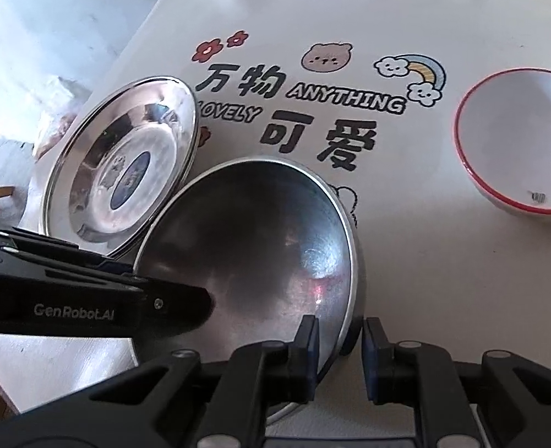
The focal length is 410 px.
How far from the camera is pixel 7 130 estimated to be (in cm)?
182.5

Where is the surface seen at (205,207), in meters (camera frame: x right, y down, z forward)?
(-0.033, -0.008, 0.187)

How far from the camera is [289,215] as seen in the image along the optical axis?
174 mm

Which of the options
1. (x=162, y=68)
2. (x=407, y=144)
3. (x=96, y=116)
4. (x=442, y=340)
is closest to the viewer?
(x=442, y=340)

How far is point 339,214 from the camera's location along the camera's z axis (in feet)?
0.492

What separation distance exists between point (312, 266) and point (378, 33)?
8.18 inches

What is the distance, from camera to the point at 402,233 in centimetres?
20.9

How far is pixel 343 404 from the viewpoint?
0.185 m

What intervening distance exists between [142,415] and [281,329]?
109 millimetres

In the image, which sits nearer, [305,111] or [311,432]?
[311,432]

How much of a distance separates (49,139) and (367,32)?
3.498 ft

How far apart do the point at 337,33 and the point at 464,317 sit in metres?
0.235

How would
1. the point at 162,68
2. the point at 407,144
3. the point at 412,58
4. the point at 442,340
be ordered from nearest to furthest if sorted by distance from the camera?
the point at 442,340 < the point at 407,144 < the point at 412,58 < the point at 162,68

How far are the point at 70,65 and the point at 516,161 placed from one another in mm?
946

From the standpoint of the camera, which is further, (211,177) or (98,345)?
(98,345)

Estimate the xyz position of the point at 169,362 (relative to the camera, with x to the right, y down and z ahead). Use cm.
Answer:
(-2.5, 3.1, 8.7)

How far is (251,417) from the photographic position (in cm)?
6.5

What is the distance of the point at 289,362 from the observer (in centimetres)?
9.6

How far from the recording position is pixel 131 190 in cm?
29.9

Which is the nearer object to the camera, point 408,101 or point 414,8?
point 408,101

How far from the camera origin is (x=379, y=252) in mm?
211

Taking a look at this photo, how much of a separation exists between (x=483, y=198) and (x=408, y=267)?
0.186 feet

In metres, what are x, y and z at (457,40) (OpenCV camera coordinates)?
(0.126, -0.133, 0.250)
